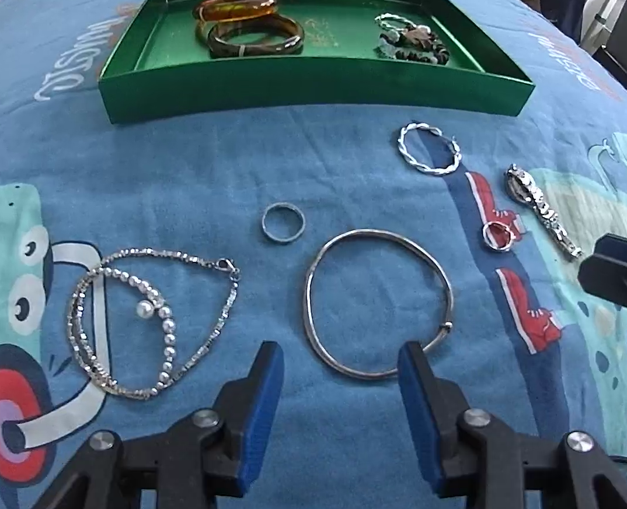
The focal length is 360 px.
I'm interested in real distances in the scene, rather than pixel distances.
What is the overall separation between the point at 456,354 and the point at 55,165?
0.813 feet

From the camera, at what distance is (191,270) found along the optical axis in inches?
6.19

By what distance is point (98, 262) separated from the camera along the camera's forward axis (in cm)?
15.4

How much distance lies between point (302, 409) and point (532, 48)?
48.2 centimetres

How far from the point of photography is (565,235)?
0.188 metres

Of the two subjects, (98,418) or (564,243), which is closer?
(98,418)

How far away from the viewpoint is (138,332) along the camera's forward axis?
14.2cm

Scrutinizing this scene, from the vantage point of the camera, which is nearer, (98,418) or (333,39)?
(98,418)

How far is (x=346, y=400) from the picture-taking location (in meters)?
0.136

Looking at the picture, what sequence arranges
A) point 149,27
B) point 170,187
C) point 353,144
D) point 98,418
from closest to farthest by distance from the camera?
point 98,418 → point 170,187 → point 353,144 → point 149,27

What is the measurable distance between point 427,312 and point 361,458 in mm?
71

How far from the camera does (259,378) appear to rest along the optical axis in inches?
3.78

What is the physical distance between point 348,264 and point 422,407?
3.44 inches

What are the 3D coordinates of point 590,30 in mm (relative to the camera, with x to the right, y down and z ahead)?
(1420, -1196, 1171)

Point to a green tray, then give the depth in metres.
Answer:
(312, 86), 0.200 metres

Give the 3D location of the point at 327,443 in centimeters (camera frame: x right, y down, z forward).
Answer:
(0.4, 7.4, 12.7)

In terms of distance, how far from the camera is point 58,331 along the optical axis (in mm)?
136

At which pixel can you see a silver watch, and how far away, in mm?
(543, 209), 193 mm

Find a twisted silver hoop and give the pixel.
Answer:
(429, 149)

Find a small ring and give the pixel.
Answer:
[283,223]

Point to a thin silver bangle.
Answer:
(379, 309)

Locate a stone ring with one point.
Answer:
[499,235]

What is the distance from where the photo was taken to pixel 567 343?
0.152 metres
